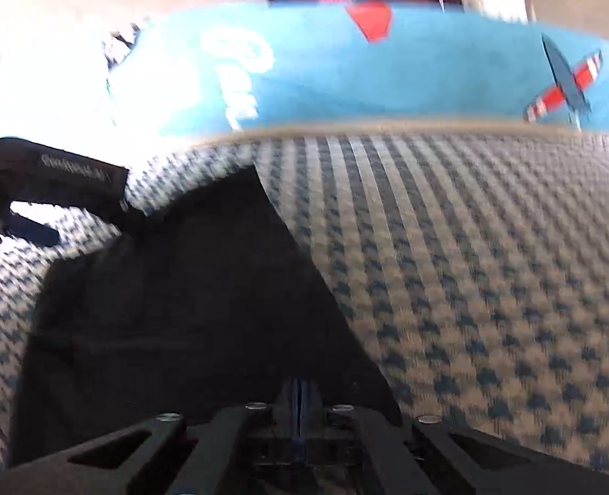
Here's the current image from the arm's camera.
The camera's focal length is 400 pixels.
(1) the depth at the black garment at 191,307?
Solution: 0.24 metres.
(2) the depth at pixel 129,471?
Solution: 0.06 metres.
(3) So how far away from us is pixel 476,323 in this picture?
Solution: 0.25 metres.
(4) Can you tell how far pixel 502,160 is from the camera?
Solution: 0.44 metres.
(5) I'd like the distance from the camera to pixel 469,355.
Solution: 0.22 metres.
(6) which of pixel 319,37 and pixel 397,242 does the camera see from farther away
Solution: Pixel 319,37.
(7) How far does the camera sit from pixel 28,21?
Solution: 0.81 metres.
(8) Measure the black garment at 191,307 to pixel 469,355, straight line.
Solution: 0.17 metres.
